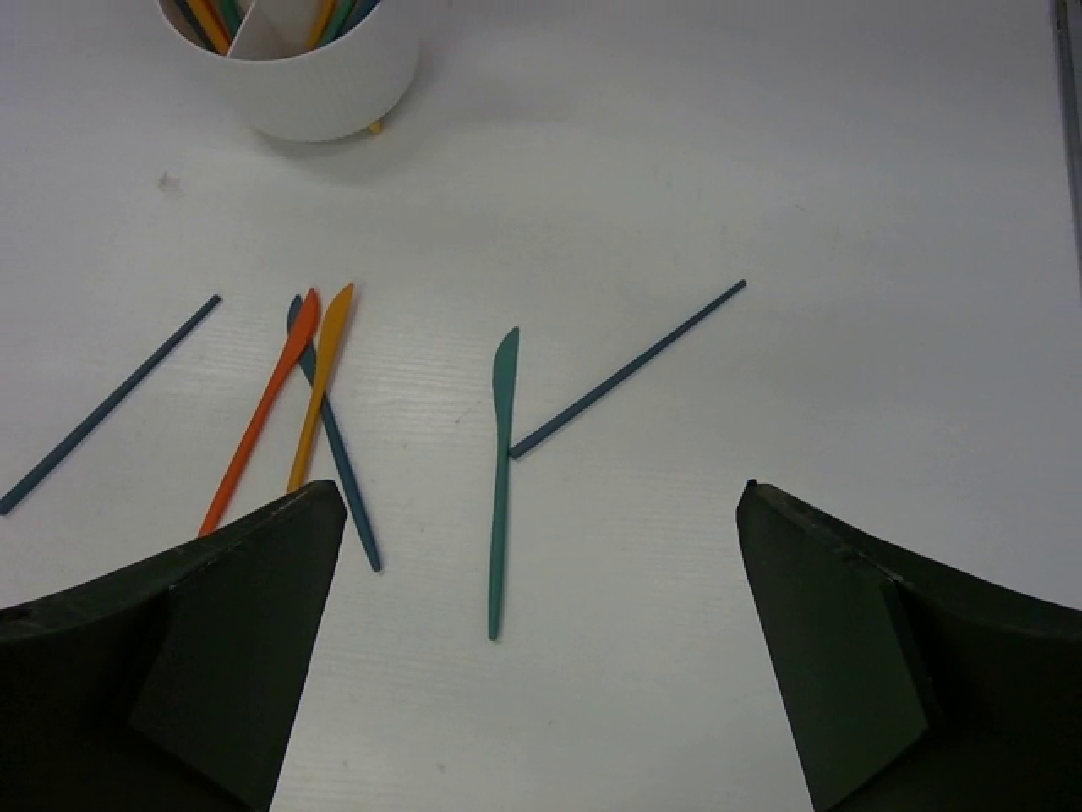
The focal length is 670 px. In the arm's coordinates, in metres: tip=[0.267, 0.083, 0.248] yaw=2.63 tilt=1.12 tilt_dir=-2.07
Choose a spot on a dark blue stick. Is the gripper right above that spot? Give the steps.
Dark blue stick: pixel (524, 447)
Where the gripper would land: (552, 550)
Offset right in the image: about -0.016 m
Offset up in the image: about 0.061 m
Image right, in the arm's axes = (cos(yaw), sin(yaw)) = (cos(2.63), sin(2.63)) = (-0.872, 0.490)
Image up, in the arm's axes = (-sin(yaw), cos(yaw)) = (-0.490, -0.872)
Move = offset right * image right + offset up * image up = -0.016 * (-0.872, 0.490) + 0.061 * (-0.490, -0.872) = (-0.016, -0.061) m
Target = tip + move = (0.267, 0.083) + (-0.016, -0.061) = (0.251, 0.022) m
Distance to move = sqrt((-0.016)^2 + (-0.061)^2) = 0.063 m
Lined up (within 0.02 m)? 0.063 >= 0.02, so no
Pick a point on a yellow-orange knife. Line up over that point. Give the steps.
Yellow-orange knife: pixel (335, 317)
Where the gripper would land: (552, 550)
Offset right in the image: about -0.137 m
Offset up in the image: about 0.146 m
Image right, in the arm's axes = (cos(yaw), sin(yaw)) = (cos(2.63), sin(2.63)) = (-0.872, 0.490)
Image up, in the arm's axes = (-sin(yaw), cos(yaw)) = (-0.490, -0.872)
Move = offset right * image right + offset up * image up = -0.137 * (-0.872, 0.490) + 0.146 * (-0.490, -0.872) = (0.048, -0.194) m
Target = tip + move = (0.267, 0.083) + (0.048, -0.194) = (0.315, -0.111) m
Distance to move = sqrt(0.048^2 + (-0.194)^2) = 0.200 m
Lined up before moving (within 0.02 m)? 0.200 >= 0.02, so no
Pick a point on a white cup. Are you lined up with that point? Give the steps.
White cup: pixel (332, 92)
Where the gripper would land: (552, 550)
Offset right in the image: about -0.131 m
Offset up in the image: about 0.272 m
Image right, in the arm's axes = (cos(yaw), sin(yaw)) = (cos(2.63), sin(2.63)) = (-0.872, 0.490)
Image up, in the arm's axes = (-sin(yaw), cos(yaw)) = (-0.490, -0.872)
Move = offset right * image right + offset up * image up = -0.131 * (-0.872, 0.490) + 0.272 * (-0.490, -0.872) = (-0.019, -0.301) m
Target = tip + move = (0.267, 0.083) + (-0.019, -0.301) = (0.248, -0.218) m
Distance to move = sqrt((-0.019)^2 + (-0.301)^2) = 0.302 m
Lined up (within 0.02 m)? 0.302 >= 0.02, so no
